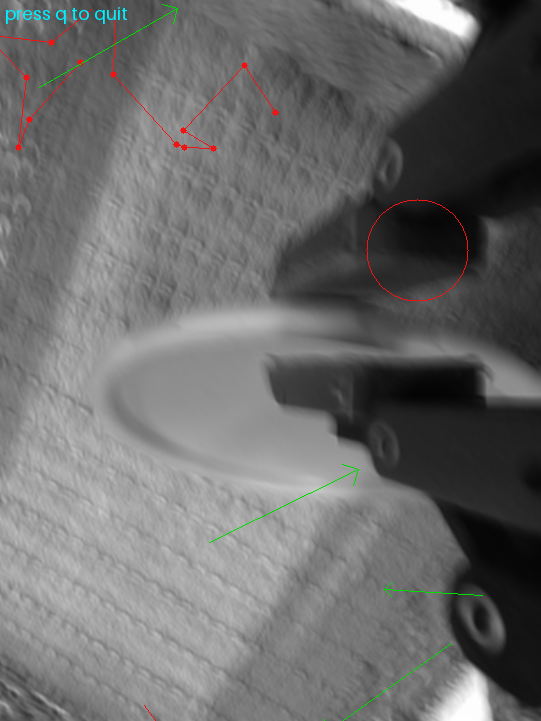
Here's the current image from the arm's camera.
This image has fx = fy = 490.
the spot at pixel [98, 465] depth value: 0.256 meters
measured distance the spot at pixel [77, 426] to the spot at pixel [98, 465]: 0.023 meters
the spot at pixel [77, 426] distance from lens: 0.254 meters
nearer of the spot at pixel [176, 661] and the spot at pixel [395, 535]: the spot at pixel [395, 535]
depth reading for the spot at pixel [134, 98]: 0.216 meters
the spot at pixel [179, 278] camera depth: 0.228 meters
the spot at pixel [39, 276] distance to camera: 0.242 meters
